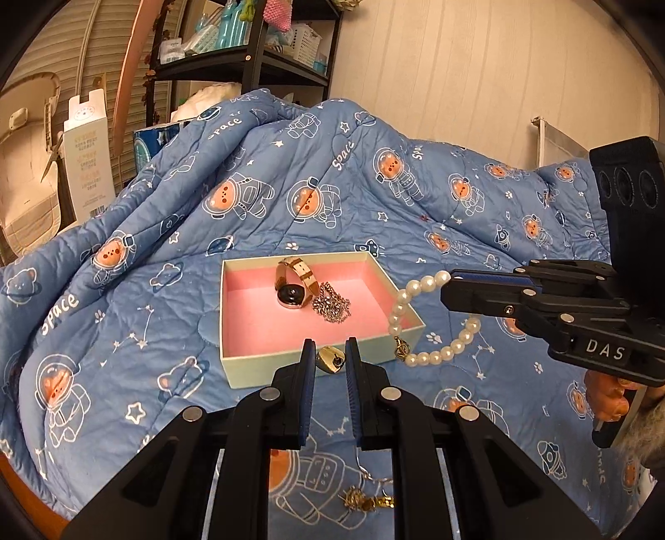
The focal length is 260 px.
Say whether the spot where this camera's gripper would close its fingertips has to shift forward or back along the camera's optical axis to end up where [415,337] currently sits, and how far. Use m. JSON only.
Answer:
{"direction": "forward", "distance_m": 0.122}

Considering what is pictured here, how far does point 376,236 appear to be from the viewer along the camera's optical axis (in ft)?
1.546

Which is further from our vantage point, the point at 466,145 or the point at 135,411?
the point at 466,145

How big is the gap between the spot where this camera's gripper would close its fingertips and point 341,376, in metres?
0.129

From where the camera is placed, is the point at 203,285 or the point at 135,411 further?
the point at 203,285

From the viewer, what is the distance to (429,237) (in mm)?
510

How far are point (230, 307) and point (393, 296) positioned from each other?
20.0 cm

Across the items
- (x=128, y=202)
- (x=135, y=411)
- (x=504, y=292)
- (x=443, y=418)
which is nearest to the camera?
(x=443, y=418)

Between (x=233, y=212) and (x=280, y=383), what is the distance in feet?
1.122

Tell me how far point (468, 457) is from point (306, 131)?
466 mm

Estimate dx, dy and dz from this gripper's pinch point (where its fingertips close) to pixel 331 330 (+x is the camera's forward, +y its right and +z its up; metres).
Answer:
(0.164, 0.000, -0.024)

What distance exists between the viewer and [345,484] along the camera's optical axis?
0.155 meters

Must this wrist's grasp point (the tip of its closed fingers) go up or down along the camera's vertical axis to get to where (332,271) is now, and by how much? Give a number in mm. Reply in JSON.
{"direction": "up", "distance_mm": 46}

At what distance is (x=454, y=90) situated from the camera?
0.938 m

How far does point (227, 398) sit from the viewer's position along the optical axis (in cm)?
20.1

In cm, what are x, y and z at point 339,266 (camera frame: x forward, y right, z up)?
(35.5, 1.1, 1.9)

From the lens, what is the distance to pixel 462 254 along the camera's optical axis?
1.658 feet

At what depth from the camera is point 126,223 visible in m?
0.272

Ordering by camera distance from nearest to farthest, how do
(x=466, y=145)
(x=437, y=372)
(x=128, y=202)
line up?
(x=437, y=372)
(x=128, y=202)
(x=466, y=145)

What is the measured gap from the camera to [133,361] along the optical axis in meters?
0.196

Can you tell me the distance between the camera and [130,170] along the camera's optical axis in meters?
1.107

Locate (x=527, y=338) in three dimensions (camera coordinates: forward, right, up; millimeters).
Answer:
(318, 319, -96)

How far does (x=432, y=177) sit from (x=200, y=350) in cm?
54.7

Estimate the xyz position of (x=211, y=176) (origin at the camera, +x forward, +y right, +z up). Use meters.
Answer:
(0.384, -0.211, 0.180)

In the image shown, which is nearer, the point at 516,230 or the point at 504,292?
the point at 504,292

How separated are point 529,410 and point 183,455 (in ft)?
1.164

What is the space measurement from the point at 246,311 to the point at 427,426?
27.0 cm
